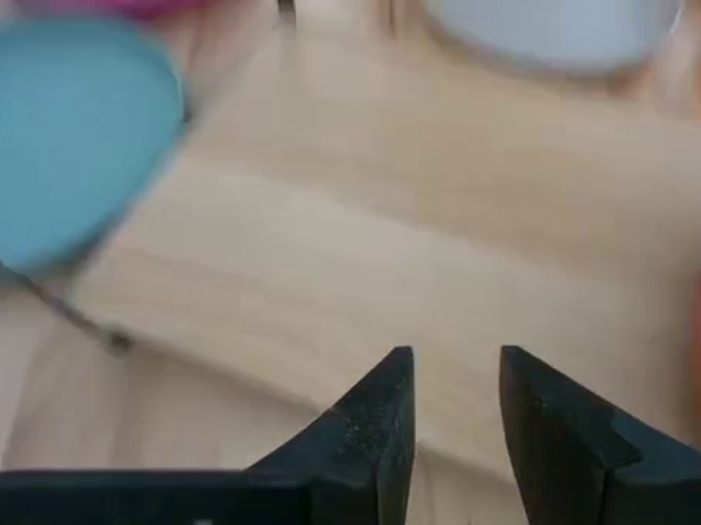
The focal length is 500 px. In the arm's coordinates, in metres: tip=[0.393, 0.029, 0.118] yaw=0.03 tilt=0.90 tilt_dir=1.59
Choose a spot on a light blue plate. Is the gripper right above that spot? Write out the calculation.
Light blue plate: pixel (55, 94)
Where the gripper would land: (442, 438)
Error right in the picture ≈ -0.224 m
Error up in the picture ≈ 0.203 m
Picture right, in the arm's axes = (cos(yaw), sin(yaw)) = (cos(0.03), sin(0.03)) = (1.000, 0.030)
Picture up, in the arm's axes = (-sin(yaw), cos(yaw)) = (-0.030, 1.000)
Move = error right × picture right + error up × picture up = -0.224 × (1.000, 0.030) + 0.203 × (-0.030, 1.000) = (-0.230, 0.196) m
Target = tip + move = (0.393, 0.029) + (-0.230, 0.196) = (0.163, 0.225) m
Length of the move = √((-0.230)² + 0.196²) = 0.302 m
Lined up (within 0.02 m)? 0.302 ≥ 0.02, so no
